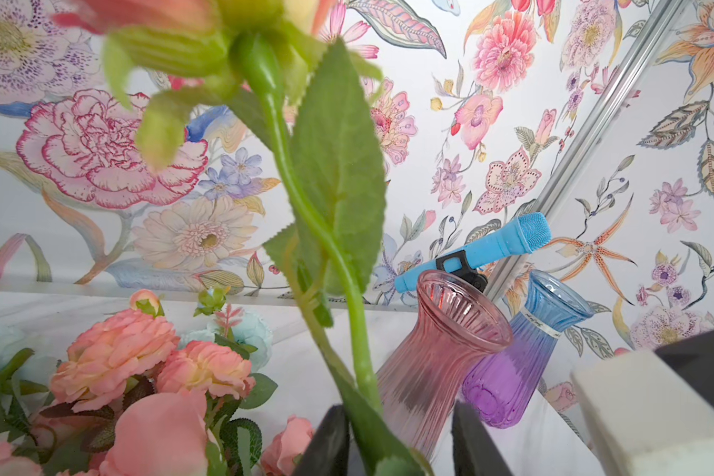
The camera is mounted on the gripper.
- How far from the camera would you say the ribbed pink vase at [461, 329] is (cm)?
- Roughly 28.5 cm
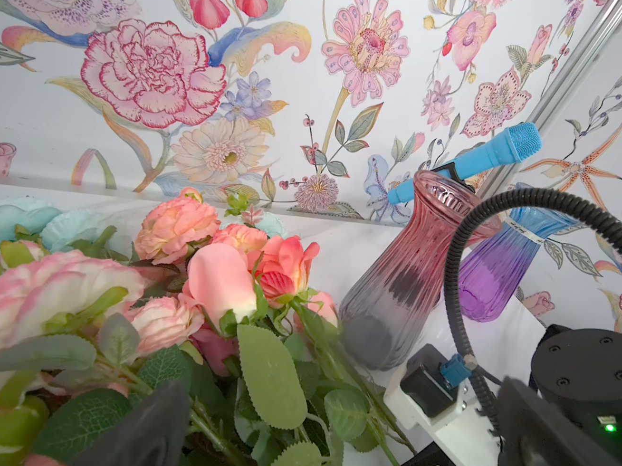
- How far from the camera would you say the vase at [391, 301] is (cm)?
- Roughly 35.1 cm
